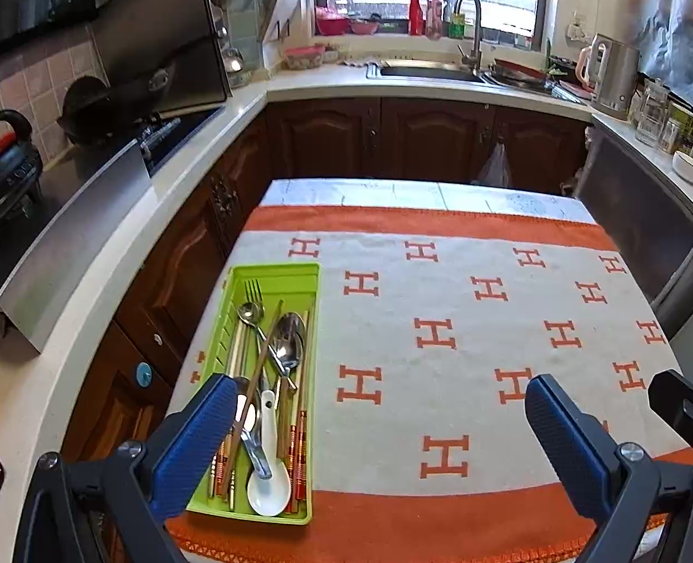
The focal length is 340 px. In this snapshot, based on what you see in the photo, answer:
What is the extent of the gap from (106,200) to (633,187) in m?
1.214

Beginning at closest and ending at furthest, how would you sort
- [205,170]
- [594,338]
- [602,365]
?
[602,365] → [594,338] → [205,170]

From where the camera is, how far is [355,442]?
0.312 m

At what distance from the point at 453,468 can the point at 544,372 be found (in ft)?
0.535

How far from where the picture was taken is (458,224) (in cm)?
54.9

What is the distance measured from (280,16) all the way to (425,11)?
65.5 cm

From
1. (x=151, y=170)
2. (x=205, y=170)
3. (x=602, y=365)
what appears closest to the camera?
(x=602, y=365)

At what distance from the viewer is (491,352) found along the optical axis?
1.224ft

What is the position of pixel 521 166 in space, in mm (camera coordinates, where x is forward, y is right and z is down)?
(1028, 597, -403)

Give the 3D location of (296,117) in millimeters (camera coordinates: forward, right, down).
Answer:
(981, -165, -510)

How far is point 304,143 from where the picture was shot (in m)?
1.041

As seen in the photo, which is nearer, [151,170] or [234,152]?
[151,170]

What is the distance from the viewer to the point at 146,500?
5.6 centimetres

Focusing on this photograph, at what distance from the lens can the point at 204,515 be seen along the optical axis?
0.254 m

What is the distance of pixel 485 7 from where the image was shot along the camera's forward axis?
109.0cm

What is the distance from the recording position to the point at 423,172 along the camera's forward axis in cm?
108.8

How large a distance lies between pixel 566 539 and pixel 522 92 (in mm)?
1185

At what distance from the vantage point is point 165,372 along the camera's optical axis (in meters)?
0.511

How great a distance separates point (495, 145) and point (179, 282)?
1001mm

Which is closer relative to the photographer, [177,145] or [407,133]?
[177,145]

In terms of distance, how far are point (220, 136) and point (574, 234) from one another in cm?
73.6

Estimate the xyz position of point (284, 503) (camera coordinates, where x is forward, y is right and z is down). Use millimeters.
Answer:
(255, -59, 196)

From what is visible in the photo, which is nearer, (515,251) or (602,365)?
(602,365)
